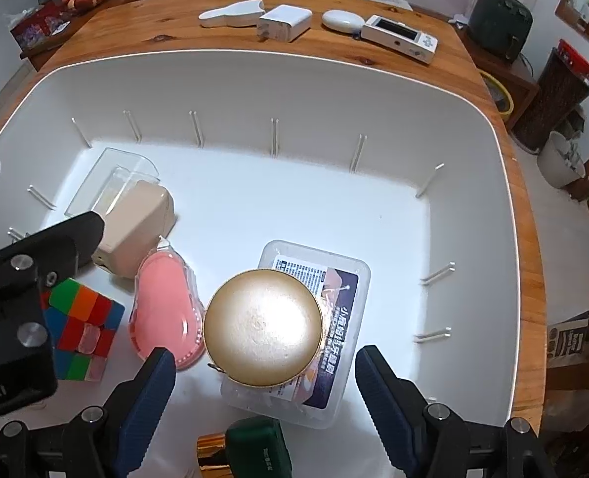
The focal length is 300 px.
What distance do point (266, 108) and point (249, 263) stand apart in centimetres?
9.8

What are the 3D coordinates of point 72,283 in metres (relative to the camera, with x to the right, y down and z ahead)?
(-0.105, 0.019, 0.116)

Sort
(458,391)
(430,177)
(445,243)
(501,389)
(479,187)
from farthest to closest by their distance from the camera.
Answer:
(430,177), (445,243), (479,187), (458,391), (501,389)

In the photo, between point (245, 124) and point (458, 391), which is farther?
point (245, 124)

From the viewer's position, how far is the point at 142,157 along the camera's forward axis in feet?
0.70

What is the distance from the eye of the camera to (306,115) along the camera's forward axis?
0.594 ft

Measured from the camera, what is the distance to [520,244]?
204 mm

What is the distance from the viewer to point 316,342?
0.12 metres

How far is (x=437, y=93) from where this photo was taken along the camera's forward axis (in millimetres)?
146

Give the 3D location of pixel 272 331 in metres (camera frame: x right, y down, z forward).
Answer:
(-0.009, 0.038, 0.121)

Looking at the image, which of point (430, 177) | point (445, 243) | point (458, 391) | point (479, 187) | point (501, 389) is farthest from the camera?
point (430, 177)

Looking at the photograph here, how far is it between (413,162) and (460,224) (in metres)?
0.06

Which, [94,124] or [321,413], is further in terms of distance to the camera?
[94,124]

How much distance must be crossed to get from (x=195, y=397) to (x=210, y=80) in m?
0.19

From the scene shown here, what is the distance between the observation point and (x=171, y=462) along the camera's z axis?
0.13 meters

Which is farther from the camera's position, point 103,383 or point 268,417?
point 103,383

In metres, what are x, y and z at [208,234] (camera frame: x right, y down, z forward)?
(-0.055, -0.003, 0.190)

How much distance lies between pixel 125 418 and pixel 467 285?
0.513ft

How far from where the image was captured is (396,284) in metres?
0.18

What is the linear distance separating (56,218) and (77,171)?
1.81 inches

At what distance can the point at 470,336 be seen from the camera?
12.2 centimetres

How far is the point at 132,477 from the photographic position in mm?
122

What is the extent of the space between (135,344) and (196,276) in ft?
0.18
